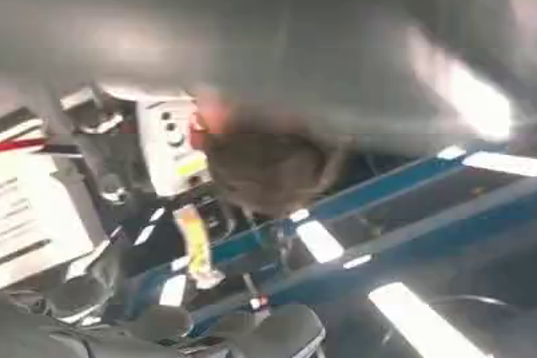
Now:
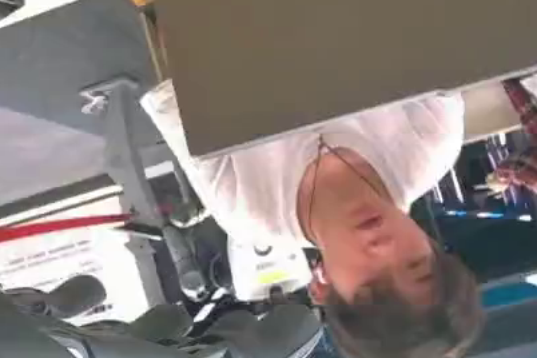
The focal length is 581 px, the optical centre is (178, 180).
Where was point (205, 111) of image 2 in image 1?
out of view
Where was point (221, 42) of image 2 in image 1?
out of view
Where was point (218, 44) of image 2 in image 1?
out of view
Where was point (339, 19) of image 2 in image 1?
out of view
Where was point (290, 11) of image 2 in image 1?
out of view
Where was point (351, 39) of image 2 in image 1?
out of view
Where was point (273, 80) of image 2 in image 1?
out of view
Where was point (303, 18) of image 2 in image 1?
out of view
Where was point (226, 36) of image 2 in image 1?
out of view
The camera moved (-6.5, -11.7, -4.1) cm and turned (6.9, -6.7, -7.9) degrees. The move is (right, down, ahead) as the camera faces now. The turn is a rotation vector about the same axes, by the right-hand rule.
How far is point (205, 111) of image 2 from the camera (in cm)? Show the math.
Match in image 1: out of view, so can't triangulate
Estimated depth: about 30.6 cm
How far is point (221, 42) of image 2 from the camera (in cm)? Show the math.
Match in image 1: out of view, so can't triangulate
Estimated depth: about 32.2 cm
